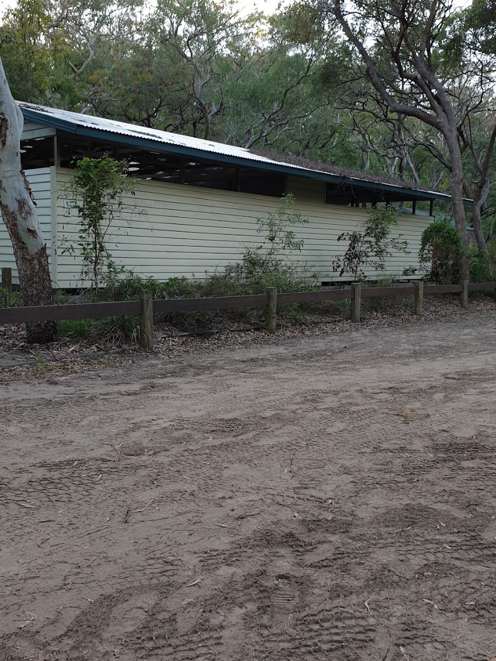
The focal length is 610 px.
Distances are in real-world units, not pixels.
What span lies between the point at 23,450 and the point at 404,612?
3.14 m

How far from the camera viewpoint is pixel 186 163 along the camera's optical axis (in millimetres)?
15622

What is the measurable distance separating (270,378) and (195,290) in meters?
4.53

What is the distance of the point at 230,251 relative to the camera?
606 inches

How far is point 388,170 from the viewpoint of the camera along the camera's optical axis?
124ft

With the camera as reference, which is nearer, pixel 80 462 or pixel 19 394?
pixel 80 462

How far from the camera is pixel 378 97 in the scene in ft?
90.8

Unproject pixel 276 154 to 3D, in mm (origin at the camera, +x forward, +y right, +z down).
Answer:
(19435, 897, -5580)

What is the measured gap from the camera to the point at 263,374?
767 cm

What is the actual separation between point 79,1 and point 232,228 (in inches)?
849

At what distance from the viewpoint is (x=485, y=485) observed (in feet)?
13.7

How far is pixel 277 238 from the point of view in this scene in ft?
53.9

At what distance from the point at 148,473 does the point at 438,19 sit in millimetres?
21535

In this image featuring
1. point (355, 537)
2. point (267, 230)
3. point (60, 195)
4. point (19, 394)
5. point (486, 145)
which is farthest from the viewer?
point (486, 145)

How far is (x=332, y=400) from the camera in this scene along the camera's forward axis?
21.0 ft

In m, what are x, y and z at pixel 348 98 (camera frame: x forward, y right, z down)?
(29.06, 4.76, -10.98)

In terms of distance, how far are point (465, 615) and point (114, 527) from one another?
6.17ft

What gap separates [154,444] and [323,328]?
7399 mm

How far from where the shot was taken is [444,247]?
1870cm

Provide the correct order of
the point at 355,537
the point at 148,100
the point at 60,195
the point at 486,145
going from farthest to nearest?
the point at 486,145 > the point at 148,100 > the point at 60,195 > the point at 355,537

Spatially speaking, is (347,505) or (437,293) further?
(437,293)

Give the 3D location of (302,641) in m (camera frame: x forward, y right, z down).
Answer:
(2.52, 0.22, 1.28)

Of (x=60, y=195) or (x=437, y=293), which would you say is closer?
(x=60, y=195)
